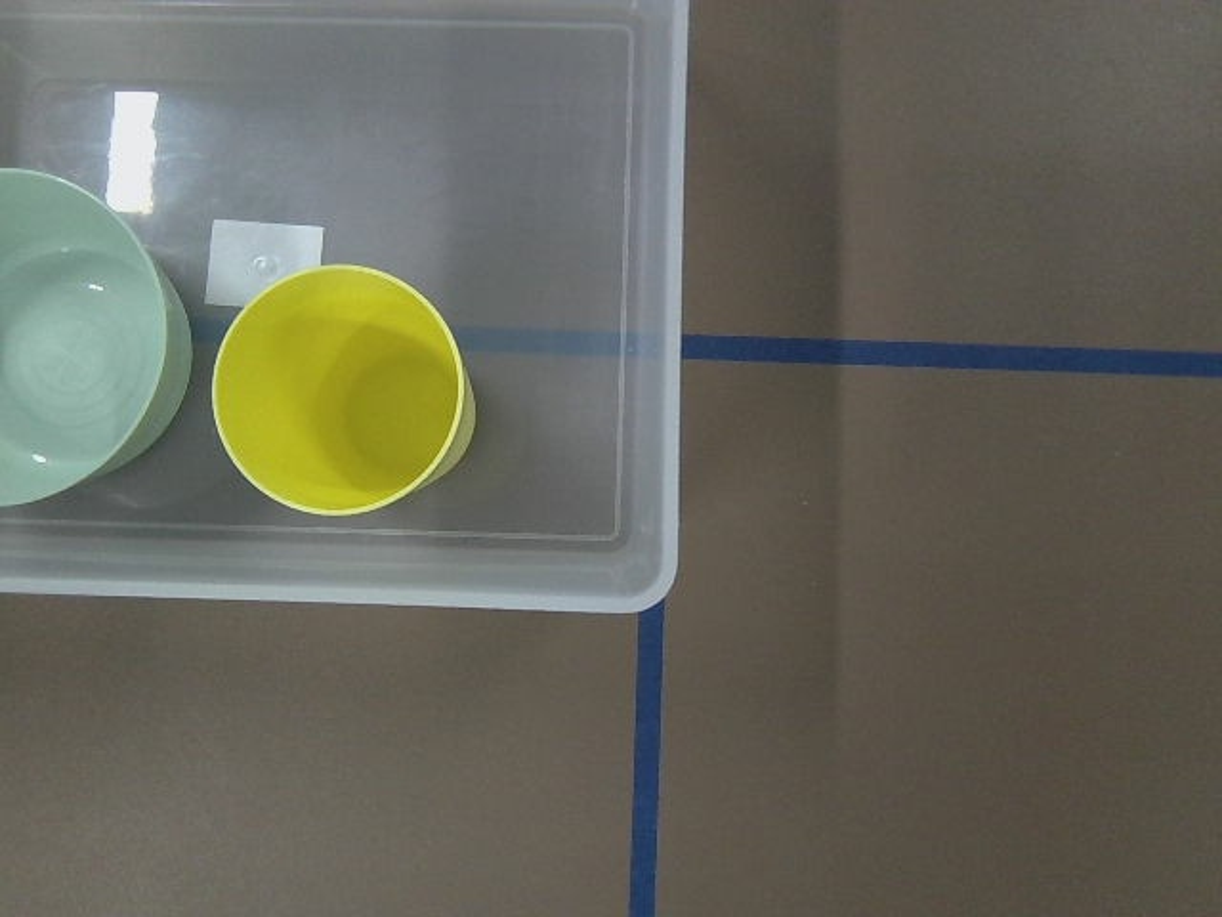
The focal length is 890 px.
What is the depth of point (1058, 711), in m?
0.35
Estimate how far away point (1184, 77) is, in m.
0.36
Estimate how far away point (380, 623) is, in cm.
35.0
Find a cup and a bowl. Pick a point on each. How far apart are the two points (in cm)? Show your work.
Cup: pixel (340, 388), depth: about 33.8 cm
Bowl: pixel (67, 363), depth: about 35.5 cm
Gap in the image plane: about 11.5 cm
Depth gap = 35.5 - 33.8 = 1.7 cm
Straight-line distance = sqrt(gap in the image plane^2 + depth gap^2) = sqrt(11.5^2 + 1.7^2) = 11.6 cm
